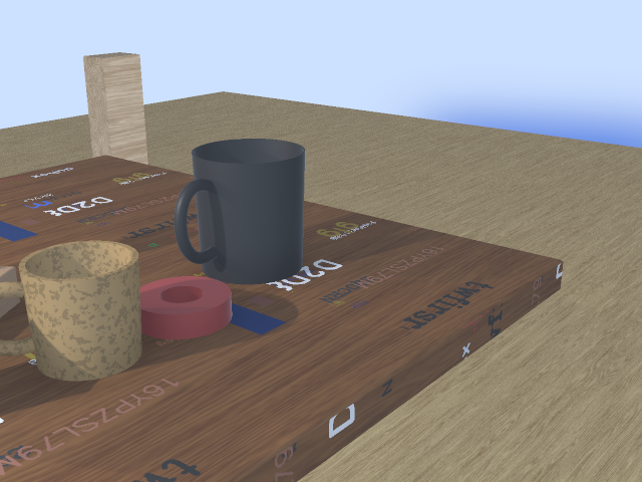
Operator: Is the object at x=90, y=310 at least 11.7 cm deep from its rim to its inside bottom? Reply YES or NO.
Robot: NO
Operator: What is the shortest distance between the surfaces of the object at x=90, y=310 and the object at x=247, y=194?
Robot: Around 7.5 cm
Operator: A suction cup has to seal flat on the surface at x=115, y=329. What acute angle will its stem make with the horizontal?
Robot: Around 3 deg
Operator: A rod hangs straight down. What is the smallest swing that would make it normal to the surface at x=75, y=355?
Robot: Around 87 deg
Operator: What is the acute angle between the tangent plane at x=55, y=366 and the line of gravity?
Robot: Around 3 deg
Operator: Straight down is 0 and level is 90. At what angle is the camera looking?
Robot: Around 71 deg
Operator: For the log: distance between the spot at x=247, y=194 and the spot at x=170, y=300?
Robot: Around 10.2 cm
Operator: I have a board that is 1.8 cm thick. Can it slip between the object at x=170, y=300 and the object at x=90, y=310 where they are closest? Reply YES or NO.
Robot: NO
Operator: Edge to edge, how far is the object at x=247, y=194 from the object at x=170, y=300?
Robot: Around 1.6 cm
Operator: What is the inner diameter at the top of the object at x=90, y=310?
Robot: Around 6.6 cm
